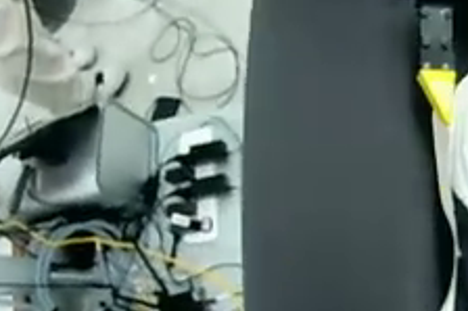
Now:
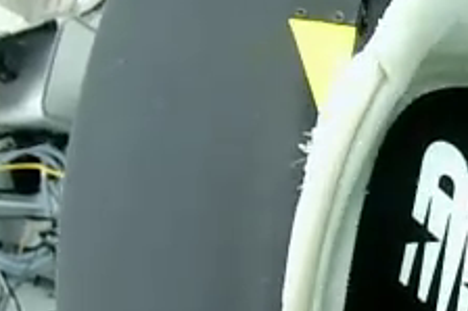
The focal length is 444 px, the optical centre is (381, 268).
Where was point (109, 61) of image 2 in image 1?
[268, 108]
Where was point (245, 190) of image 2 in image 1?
[390, 175]
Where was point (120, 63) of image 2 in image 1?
[278, 108]
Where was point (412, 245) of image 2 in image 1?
out of view
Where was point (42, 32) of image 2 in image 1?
[86, 116]
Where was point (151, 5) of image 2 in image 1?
[291, 69]
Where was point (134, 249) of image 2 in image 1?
[316, 223]
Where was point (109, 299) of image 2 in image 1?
[298, 261]
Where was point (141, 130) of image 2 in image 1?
[307, 148]
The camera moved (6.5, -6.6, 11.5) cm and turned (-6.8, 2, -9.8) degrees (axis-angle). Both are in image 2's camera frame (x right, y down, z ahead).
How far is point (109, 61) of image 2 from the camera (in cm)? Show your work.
Same point in image 1: (268, 108)
Lens distortion: too large to triangulate
Depth by eye ≈ 17.1 cm
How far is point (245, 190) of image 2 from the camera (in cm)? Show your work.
Same point in image 1: (390, 175)
Lens distortion: too large to triangulate
Depth by eye ≈ 17.2 cm
